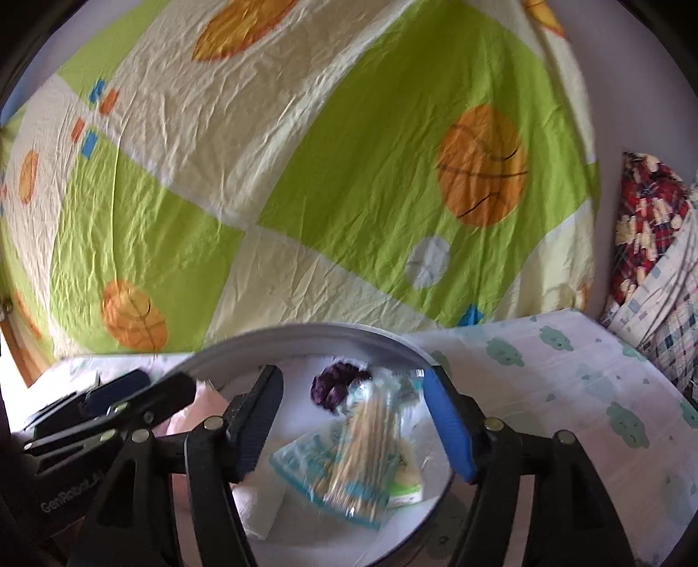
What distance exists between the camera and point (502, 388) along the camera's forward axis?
23.6 centimetres

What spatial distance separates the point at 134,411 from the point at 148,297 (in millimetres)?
316

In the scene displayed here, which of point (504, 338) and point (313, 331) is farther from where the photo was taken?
point (504, 338)

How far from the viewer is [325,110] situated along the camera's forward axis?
9.29 inches

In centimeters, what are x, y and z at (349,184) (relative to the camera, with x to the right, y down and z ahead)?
(-0.3, -13.5, 29.2)

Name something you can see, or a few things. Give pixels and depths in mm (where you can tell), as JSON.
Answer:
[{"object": "round tin", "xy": [306, 336], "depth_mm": 292}, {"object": "cotton-swab packet", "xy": [354, 462]}]

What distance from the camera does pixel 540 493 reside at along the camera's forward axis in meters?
0.049

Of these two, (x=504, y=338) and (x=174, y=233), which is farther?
(x=504, y=338)

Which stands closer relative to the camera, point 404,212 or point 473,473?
point 473,473

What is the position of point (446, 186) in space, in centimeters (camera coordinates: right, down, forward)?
(11.4, -13.7, 28.9)

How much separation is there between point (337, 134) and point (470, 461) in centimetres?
30.6

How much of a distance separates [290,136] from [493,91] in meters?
0.265

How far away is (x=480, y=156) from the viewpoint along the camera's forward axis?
26.9 cm

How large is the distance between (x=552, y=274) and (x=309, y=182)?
0.367 meters

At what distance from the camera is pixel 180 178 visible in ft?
0.807

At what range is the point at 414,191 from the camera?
0.970ft

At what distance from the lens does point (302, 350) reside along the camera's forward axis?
0.984ft

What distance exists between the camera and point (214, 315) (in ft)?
1.149
